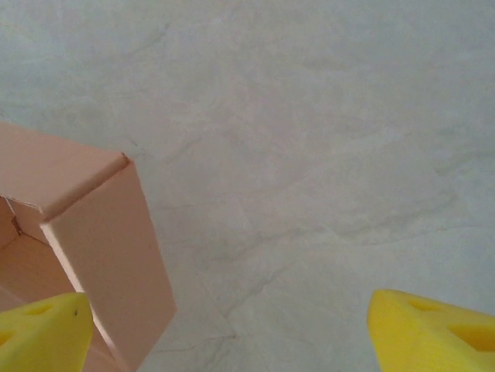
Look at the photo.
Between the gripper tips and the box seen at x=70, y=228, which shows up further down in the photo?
the gripper tips
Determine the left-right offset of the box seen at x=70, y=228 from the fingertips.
0.052 metres to the left
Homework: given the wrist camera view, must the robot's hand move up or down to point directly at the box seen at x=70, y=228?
up
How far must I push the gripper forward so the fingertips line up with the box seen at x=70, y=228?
0.023 metres
